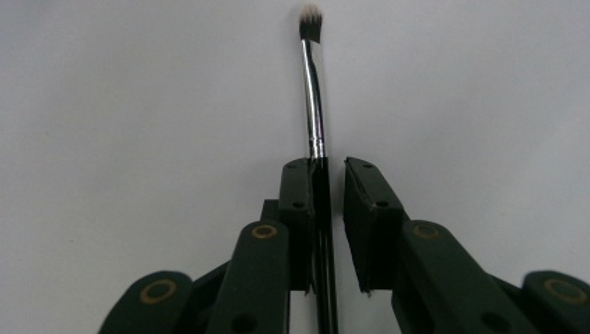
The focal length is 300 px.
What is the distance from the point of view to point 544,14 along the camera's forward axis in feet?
0.354

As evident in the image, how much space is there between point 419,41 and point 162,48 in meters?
0.095

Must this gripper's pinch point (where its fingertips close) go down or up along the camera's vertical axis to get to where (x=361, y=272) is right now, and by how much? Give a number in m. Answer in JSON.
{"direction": "down", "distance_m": 0.022}

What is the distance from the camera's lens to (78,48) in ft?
0.367

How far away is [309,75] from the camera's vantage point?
11.0 cm

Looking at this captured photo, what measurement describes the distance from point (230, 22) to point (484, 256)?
0.128 metres

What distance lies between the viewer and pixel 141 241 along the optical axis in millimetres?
113

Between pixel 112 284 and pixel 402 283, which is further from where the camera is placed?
pixel 112 284

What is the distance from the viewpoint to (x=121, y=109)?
112 mm

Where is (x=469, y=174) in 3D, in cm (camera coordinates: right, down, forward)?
(6.4, 0.3, 11.0)

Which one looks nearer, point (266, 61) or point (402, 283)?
point (402, 283)

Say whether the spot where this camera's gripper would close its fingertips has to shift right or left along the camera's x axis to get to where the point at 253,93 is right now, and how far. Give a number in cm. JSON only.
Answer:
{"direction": "left", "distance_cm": 2.5}

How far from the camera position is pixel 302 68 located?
0.110 metres

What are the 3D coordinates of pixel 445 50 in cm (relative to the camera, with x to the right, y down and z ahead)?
(5.5, -4.2, 10.9)

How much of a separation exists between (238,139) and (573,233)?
0.128 meters

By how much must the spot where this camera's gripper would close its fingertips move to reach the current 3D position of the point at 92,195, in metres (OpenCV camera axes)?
(-0.087, 0.004, 0.000)

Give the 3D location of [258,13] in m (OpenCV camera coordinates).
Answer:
(-0.013, -0.056, 0.110)

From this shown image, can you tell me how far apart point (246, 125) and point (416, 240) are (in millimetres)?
70

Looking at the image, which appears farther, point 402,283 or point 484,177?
point 484,177

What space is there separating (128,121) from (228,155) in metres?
0.040

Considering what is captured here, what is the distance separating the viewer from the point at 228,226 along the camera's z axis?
0.112 metres

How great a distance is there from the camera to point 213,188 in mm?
112

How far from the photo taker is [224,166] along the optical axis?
4.39 inches

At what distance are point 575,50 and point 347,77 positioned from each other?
82mm

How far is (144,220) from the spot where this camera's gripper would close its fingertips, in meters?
0.068
